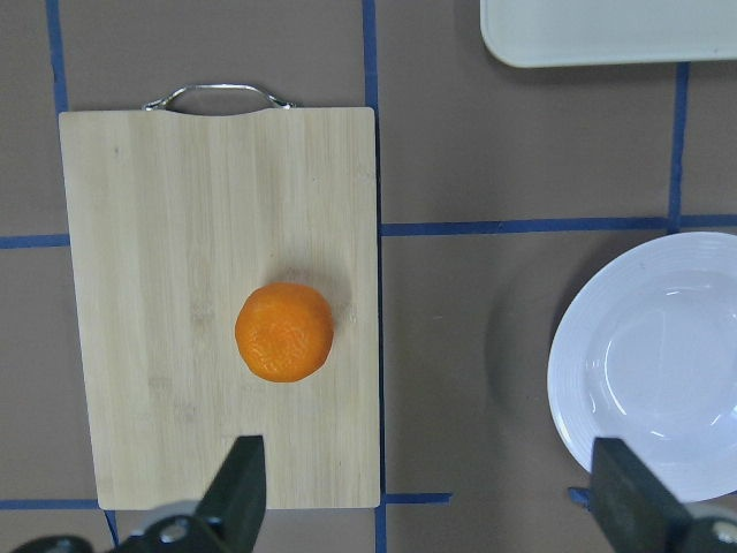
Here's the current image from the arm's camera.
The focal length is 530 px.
**Question:** What depth would a depth sensor at the camera report for the orange at pixel x=285, y=332 in centimeters? Roughly is fine.
**Answer:** 32

**Question:** How far are point x=478, y=111 and the orange at pixel x=285, y=332 from each other in centimeters? Roughly is fine.
**Answer:** 20

**Question:** Is it more than 20 centimetres from the camera to point x=167, y=252?
**Answer:** yes

**Question:** Report the depth value at point x=290, y=370. Answer in centimeters. Roughly is fine.
**Answer:** 33

**Question:** What's the depth of point x=688, y=297 in this frame in centimeters? Roughly is fine.
**Answer:** 38

**Question:** Any idea how far point x=290, y=370 is from point x=167, y=252 in centimeters? Roughly is fine.
**Answer:** 13

**Question:** How far off is point x=340, y=172 from whoever took this picture in centimeters? Roughly is fine.
**Answer:** 36

**Question:** Please give distance of point x=688, y=297 from point x=675, y=205. Answer in centimeters. Roughly is fine.
**Answer:** 7

